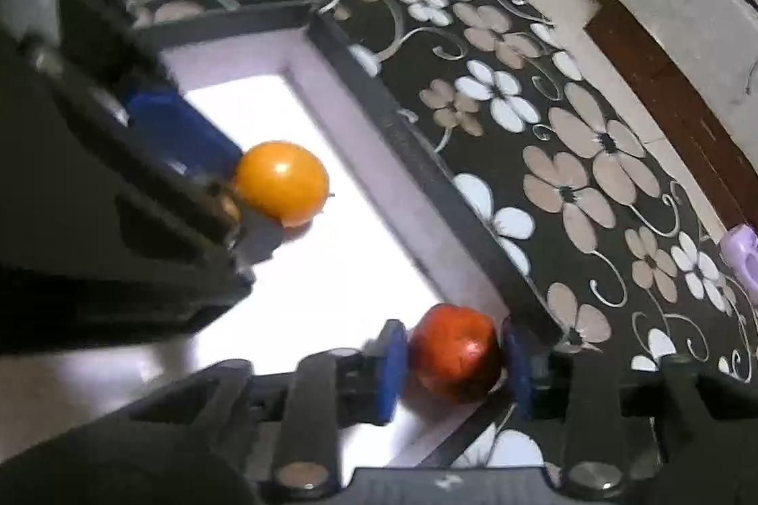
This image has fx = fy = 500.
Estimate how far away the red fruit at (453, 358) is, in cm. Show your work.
Real size ≈ 2.6 cm
Opposite edges: (438, 394), (475, 310)
Size in pixels = √((475 - 438)² + (394 - 310)²) = 92 px
Distance = focal length · real size / size in pixels = 500 · 2.6 / 92 = 14.1 cm
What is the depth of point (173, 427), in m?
0.061
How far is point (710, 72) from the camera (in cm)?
139.1
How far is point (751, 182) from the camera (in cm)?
137.1
